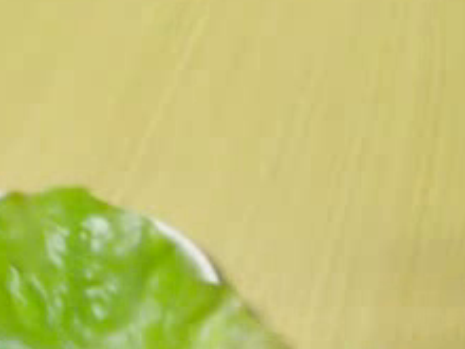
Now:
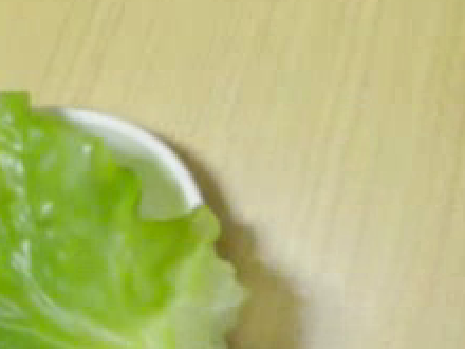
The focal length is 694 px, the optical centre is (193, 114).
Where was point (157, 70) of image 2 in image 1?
[187, 191]
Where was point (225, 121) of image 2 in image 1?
[240, 233]
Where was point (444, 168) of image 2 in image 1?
[402, 275]
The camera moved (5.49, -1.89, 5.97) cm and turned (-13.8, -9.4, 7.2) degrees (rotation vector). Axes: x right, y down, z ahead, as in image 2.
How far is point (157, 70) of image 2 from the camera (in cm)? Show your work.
In image 1: (187, 191)
Lens distortion: too large to triangulate
Estimated depth ~ 21.7 cm
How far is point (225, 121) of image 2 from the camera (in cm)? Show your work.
In image 1: (240, 233)
Lens distortion: too large to triangulate
Estimated depth ~ 20.3 cm
